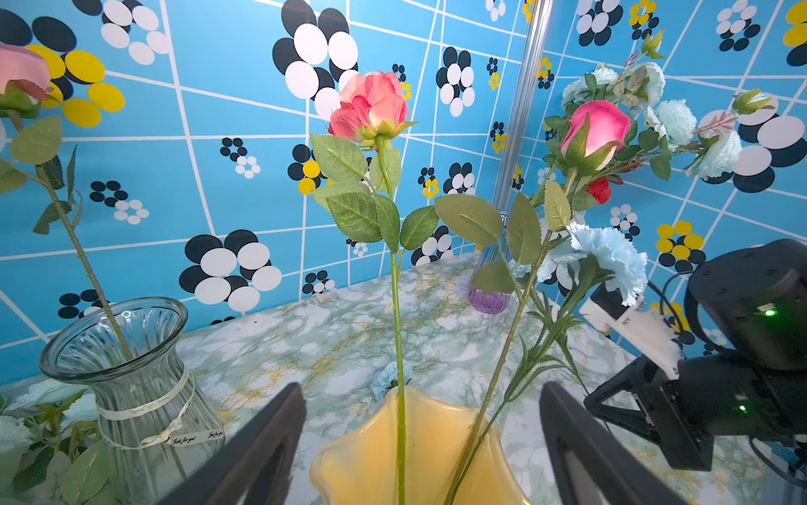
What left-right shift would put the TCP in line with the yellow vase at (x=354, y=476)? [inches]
Left by 2 in
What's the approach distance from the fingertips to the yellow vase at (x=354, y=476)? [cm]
5 cm
